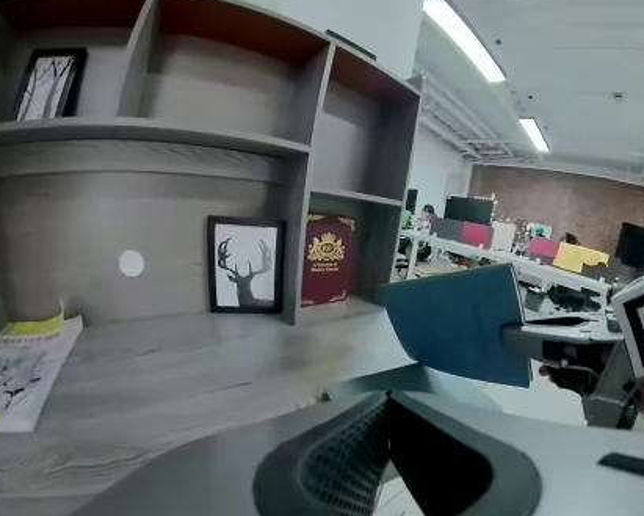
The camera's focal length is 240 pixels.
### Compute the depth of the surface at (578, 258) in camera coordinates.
About 125.0 centimeters

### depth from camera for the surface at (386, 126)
About 57.6 centimeters

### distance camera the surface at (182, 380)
About 30.3 centimeters

